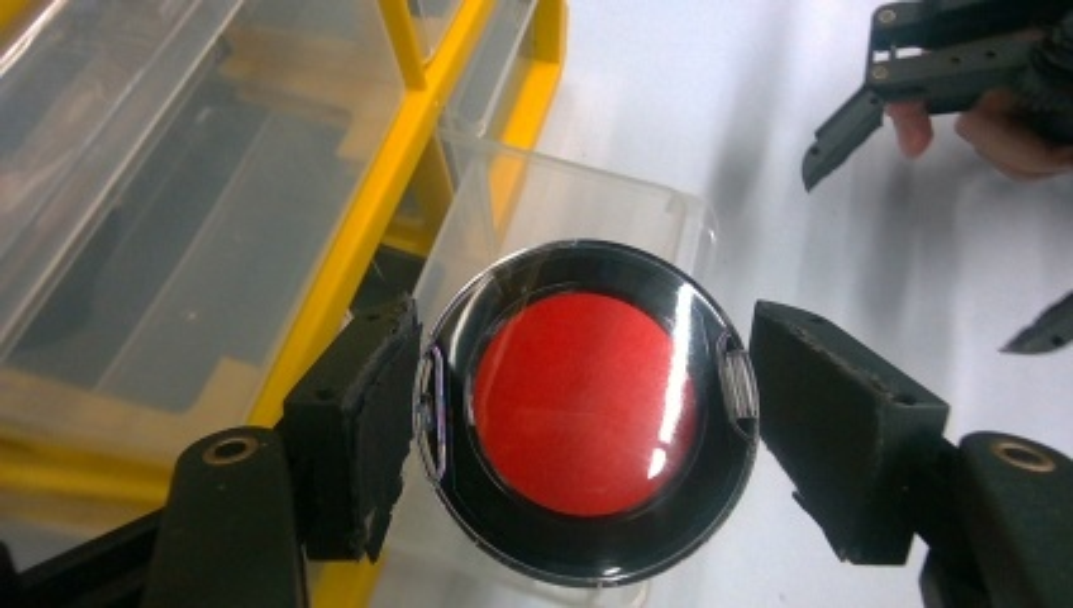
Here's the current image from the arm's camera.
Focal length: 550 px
the round red-centred disc at (x=583, y=386), width
No need to be exact.
Answer:
3cm
